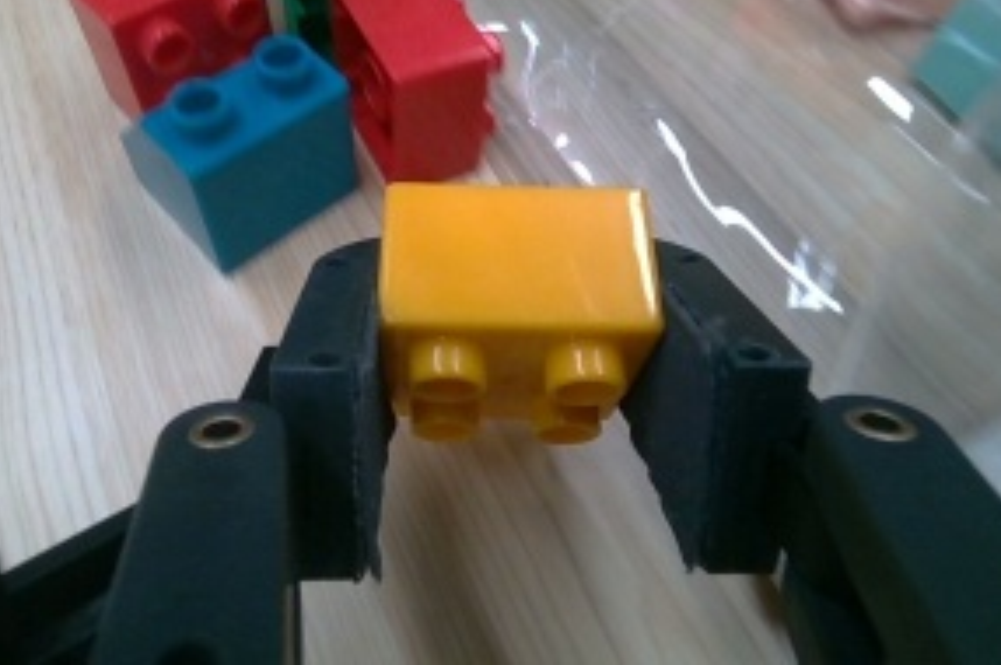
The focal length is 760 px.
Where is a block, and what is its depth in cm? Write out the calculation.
Position in the image: (519, 285)
Edge pixels: (383, 315), (659, 315)
Apparent size = 659 − 383 = 276 px
Physical size ≈ 2.8 cm
Distance from the camera = focal length × physical size / apparent size = 760 × 2.8 / 276 = 7.7 cm
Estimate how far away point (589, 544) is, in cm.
11.5
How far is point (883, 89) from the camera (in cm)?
17.4
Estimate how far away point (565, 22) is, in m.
0.184
